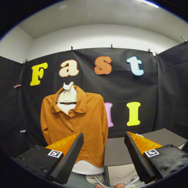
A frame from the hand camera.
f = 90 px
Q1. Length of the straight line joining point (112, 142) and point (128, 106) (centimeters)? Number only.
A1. 50.2

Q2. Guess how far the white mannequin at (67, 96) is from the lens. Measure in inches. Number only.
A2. 18.9

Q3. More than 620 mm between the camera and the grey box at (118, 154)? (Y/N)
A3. N

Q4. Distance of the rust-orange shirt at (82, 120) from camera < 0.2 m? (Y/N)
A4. N

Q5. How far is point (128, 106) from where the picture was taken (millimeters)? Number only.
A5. 839

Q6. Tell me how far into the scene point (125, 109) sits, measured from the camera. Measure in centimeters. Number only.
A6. 84.0

